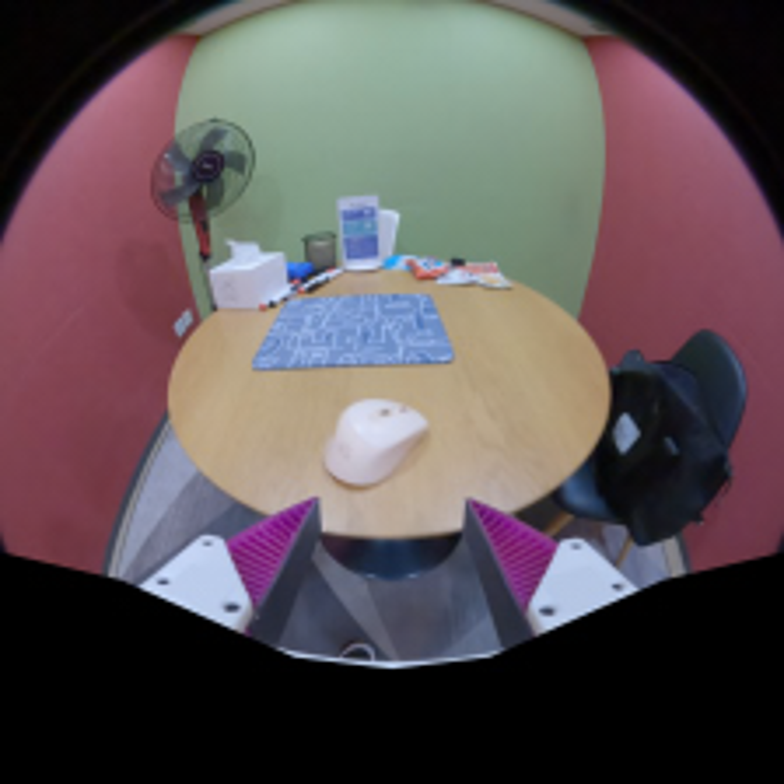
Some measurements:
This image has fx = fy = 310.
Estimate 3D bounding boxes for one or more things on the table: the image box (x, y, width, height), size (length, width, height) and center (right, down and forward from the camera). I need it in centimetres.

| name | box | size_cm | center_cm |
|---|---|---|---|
| white computer mouse | [326, 399, 101, 87] | [9.3, 6.5, 4.2] | [-1.7, 4.9, 29.2] |

